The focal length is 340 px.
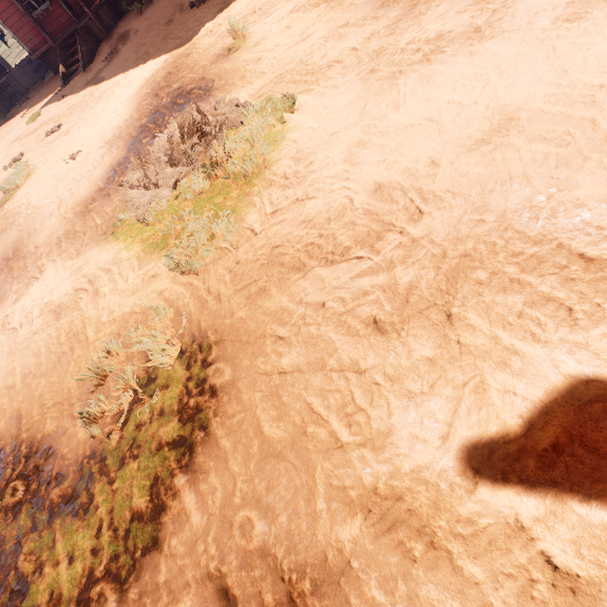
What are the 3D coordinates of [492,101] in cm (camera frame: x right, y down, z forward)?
(146, -155, 264)

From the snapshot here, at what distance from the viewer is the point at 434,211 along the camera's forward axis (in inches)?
91.1

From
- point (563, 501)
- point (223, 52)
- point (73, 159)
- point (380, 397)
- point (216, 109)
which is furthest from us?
point (73, 159)

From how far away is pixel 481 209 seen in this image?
7.17 feet

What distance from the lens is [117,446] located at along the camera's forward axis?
8.06 feet

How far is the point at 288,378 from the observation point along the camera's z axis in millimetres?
2132

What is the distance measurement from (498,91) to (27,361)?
5139 mm

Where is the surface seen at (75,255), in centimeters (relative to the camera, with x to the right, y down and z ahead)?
(-296, -61, 440)

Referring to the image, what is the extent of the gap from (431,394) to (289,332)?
100cm

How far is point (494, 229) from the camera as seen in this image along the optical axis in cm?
207

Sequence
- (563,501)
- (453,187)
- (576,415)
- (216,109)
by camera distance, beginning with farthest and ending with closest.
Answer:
1. (216,109)
2. (453,187)
3. (576,415)
4. (563,501)

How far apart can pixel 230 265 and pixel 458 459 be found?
7.41 feet

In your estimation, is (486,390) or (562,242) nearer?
(486,390)

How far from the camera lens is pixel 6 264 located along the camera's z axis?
5.43 m

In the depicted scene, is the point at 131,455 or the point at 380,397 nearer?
the point at 380,397

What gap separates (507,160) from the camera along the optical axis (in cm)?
229

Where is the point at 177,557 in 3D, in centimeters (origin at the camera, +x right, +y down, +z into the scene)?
(-69, 141, 184)

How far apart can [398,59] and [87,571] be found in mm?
5017

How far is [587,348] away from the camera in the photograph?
60.8 inches

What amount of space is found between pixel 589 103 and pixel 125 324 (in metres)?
4.01

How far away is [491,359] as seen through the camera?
170 centimetres

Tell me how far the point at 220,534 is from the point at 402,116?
3.42 metres

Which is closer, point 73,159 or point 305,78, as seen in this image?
point 305,78
